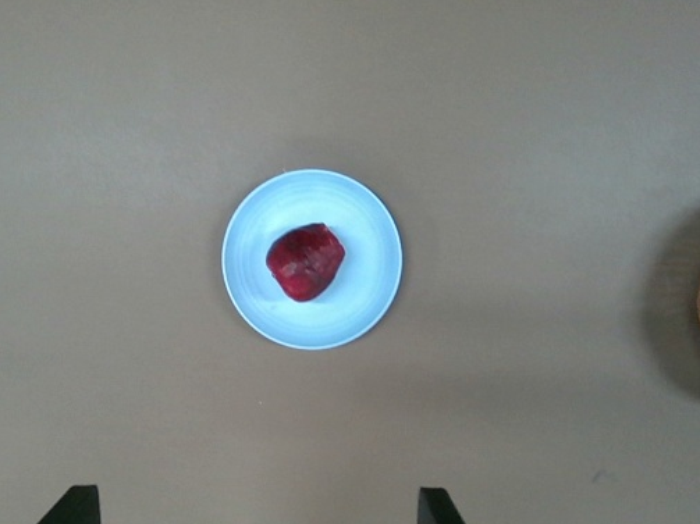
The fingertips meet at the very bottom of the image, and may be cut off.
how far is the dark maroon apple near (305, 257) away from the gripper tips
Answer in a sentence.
Right now, the dark maroon apple near (305, 257) is 40.5 cm from the gripper tips.
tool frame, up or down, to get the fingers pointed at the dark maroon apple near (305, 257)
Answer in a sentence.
To aim directly at the dark maroon apple near (305, 257), the end effector must shift, in its own frame, up.
